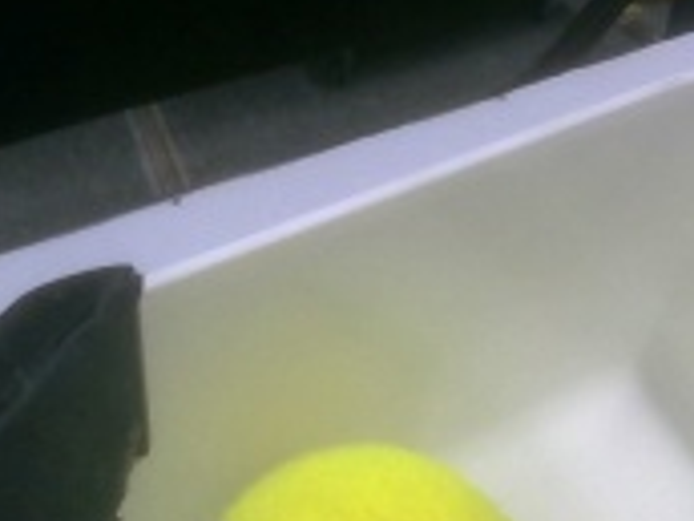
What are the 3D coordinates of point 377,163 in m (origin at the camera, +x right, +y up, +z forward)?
(0.011, 0.034, 0.309)

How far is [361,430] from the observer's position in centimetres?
19.2

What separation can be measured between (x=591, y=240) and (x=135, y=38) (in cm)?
98.5

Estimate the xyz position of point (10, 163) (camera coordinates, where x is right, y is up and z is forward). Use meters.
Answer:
(-0.508, 0.147, 1.358)

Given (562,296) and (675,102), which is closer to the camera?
(675,102)

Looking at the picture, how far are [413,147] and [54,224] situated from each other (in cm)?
104.6

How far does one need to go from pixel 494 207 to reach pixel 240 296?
0.171ft

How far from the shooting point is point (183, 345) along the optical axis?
15.4 cm

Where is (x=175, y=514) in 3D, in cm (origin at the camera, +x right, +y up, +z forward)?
(-3.5, -5.2, 18.1)

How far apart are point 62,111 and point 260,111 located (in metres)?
0.368

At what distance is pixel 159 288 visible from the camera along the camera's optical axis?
0.477 ft

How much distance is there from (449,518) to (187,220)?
6.83 inches

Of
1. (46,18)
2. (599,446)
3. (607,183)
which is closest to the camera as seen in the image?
(607,183)

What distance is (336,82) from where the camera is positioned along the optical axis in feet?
4.747

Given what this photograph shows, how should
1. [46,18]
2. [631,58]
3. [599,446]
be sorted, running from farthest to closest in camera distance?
[46,18]
[631,58]
[599,446]

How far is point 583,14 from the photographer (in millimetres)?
1279

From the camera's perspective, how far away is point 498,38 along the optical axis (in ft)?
4.980

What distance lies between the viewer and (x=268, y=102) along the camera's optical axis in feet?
4.670

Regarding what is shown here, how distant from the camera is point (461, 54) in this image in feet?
4.895

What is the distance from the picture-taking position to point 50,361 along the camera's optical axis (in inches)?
2.71

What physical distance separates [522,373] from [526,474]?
0.029m

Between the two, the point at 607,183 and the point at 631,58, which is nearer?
the point at 607,183

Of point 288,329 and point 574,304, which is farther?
point 574,304
